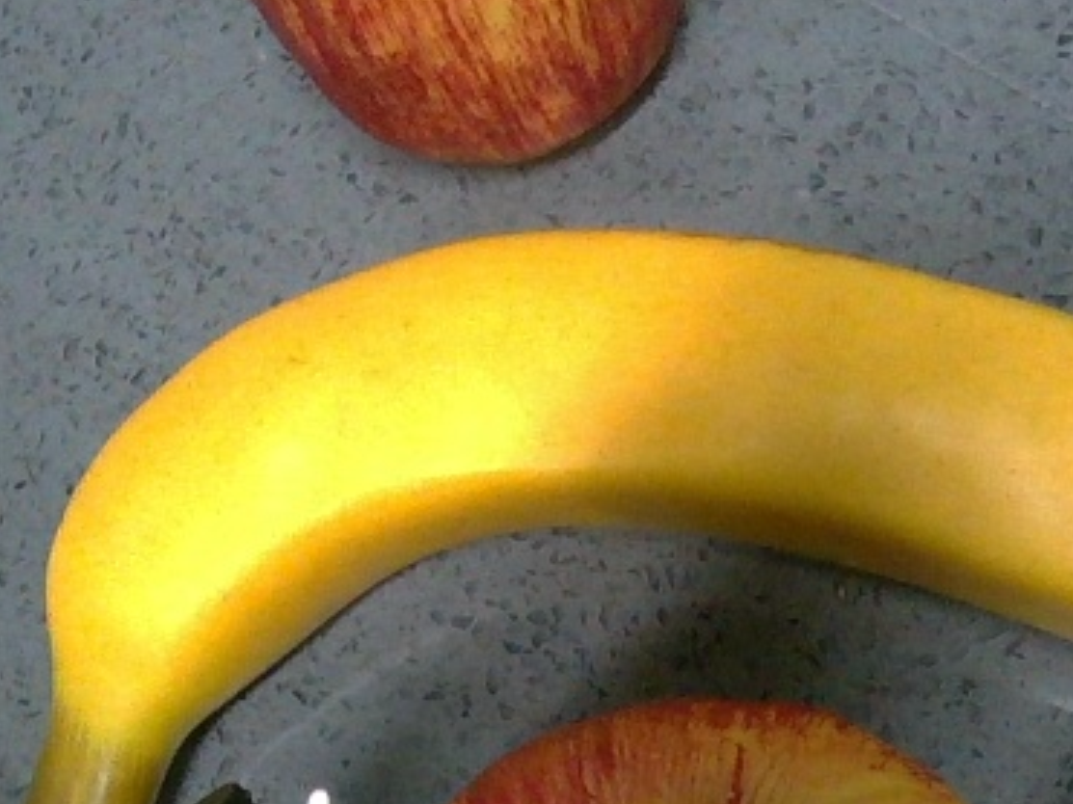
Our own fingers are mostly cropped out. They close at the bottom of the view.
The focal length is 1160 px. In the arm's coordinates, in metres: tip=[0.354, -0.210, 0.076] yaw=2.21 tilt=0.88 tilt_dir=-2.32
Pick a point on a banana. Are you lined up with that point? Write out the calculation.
Banana: at (1051, 467)
Where the gripper would land if lowered straight down: (715, 797)
Gap right in the image ≈ 0.036 m
Gap up in the image ≈ 0.038 m
Image right, in the arm's axes = (cos(yaw), sin(yaw)) = (cos(2.21), sin(2.21)) = (-0.597, 0.803)
Image up, in the arm's axes = (-sin(yaw), cos(yaw)) = (-0.803, -0.597)
Move = gap right · image right + gap up · image up = 0.036 · (-0.597, 0.803) + 0.038 · (-0.803, -0.597) = (-0.052, 0.006) m
New position = tip + move = (0.354, -0.210) + (-0.052, 0.006) = (0.302, -0.204) m
Length of the move = √((-0.052)² + 0.006²) = 0.052 m
Lined up (within 0.02 m)? 0.052 ≥ 0.02, so no
